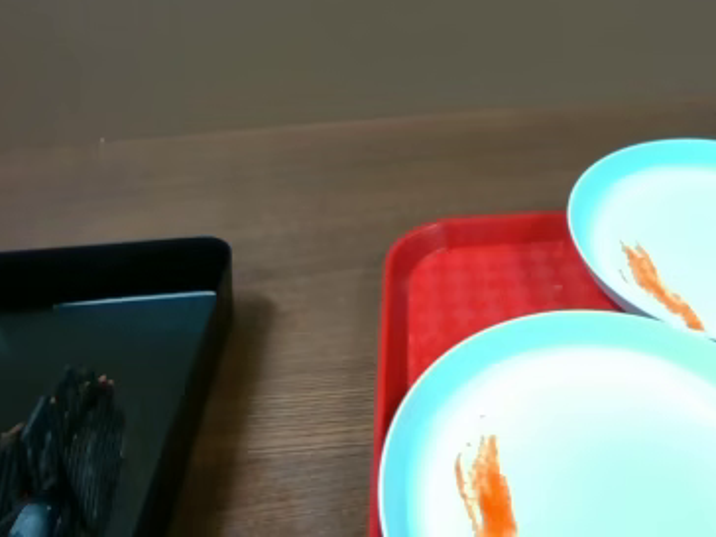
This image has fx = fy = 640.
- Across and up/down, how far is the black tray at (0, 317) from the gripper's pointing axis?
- It's 26.4 centimeters to the left and 16.8 centimeters down in the gripper's frame.
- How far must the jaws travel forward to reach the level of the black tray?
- Something like 23.7 centimeters.
